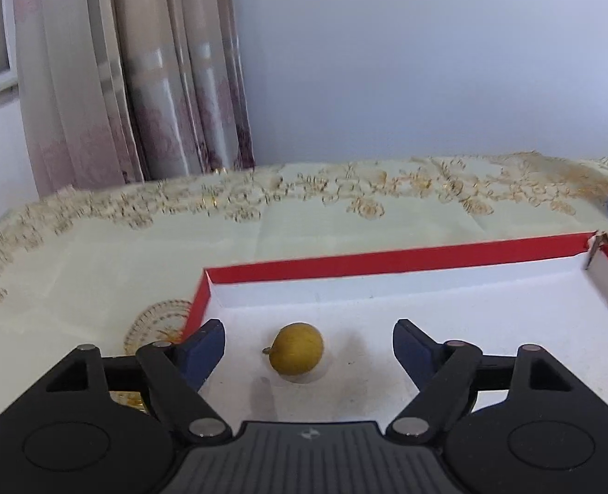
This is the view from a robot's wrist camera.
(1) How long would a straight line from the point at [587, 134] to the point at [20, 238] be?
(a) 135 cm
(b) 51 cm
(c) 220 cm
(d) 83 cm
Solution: a
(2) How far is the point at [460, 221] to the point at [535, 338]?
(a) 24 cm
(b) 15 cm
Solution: b
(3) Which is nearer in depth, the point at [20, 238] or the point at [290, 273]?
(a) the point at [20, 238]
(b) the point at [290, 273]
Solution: b
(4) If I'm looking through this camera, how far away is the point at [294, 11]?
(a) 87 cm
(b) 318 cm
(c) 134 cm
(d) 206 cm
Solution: a
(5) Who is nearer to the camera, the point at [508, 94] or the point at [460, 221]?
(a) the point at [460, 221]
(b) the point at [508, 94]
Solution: a
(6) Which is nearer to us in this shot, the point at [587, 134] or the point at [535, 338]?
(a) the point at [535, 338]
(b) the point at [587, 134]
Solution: a
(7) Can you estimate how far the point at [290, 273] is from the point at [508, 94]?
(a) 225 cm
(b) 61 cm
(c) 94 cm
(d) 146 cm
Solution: c
